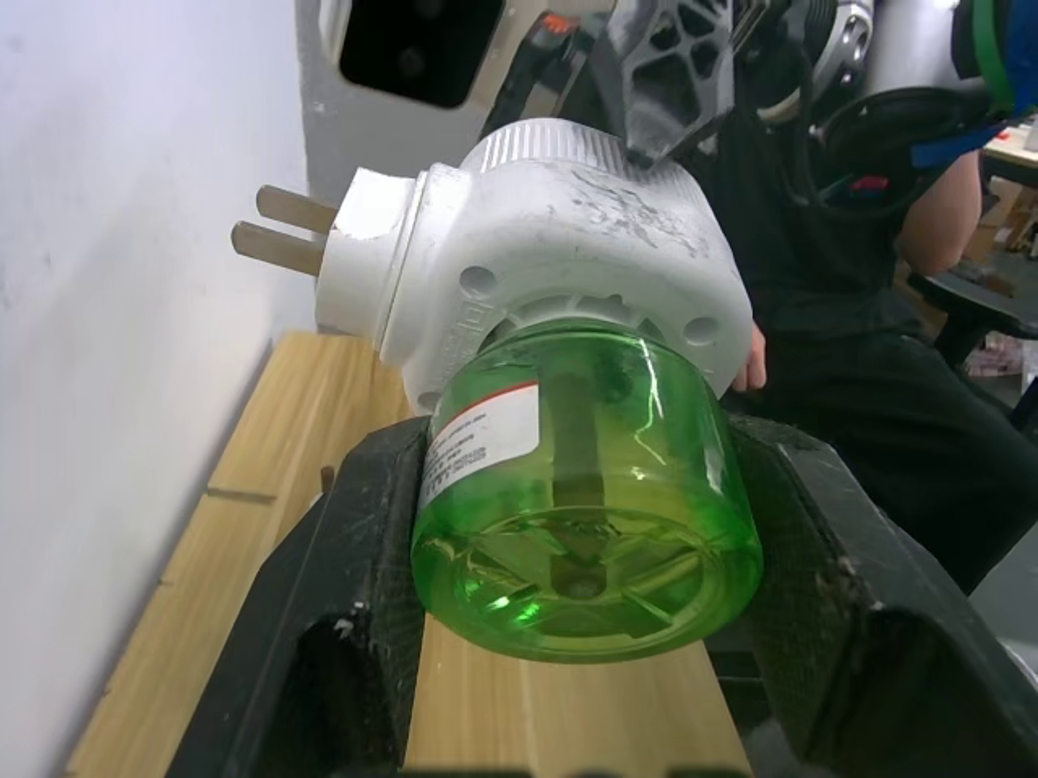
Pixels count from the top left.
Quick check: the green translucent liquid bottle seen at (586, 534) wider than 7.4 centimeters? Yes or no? no
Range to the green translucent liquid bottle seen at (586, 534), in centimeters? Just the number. 6.9
